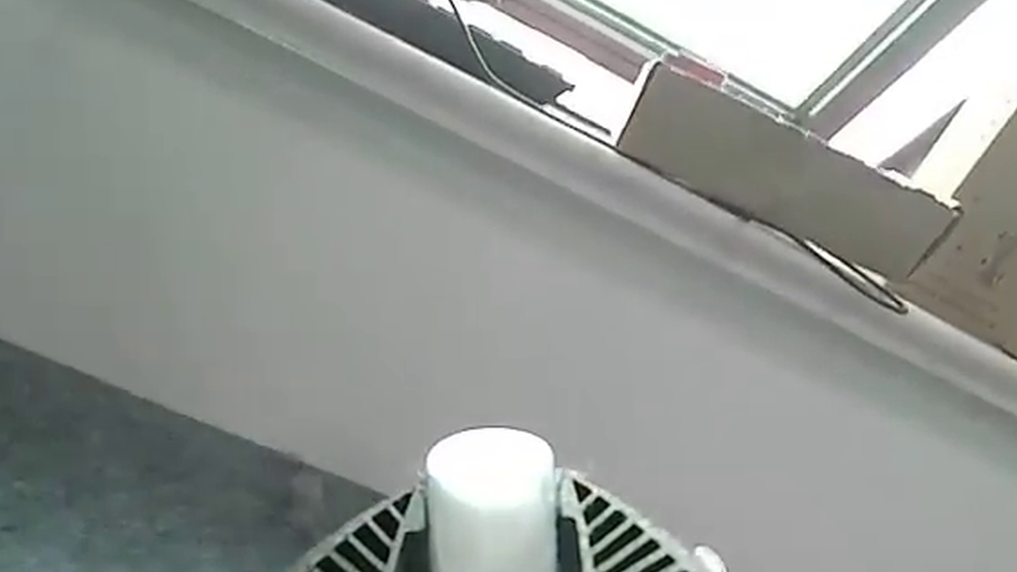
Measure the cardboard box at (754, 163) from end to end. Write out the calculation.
Physical span: about 17.2 cm
Edges: (635, 104), (928, 250)
Span in pixels = sqrt((928 - 635)^2 + (250 - 104)^2) = 327 px
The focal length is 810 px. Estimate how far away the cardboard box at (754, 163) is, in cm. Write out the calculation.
Distance = focal length * physical span / span in pixels = 810 * 17.2 / 327 = 42.6 cm
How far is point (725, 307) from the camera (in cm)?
49.5
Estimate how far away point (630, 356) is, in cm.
50.9
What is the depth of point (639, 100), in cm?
40.4
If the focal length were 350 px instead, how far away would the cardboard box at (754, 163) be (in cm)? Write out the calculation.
Distance = focal length * physical span / span in pixels = 350 * 17.2 / 327 = 18.4 cm
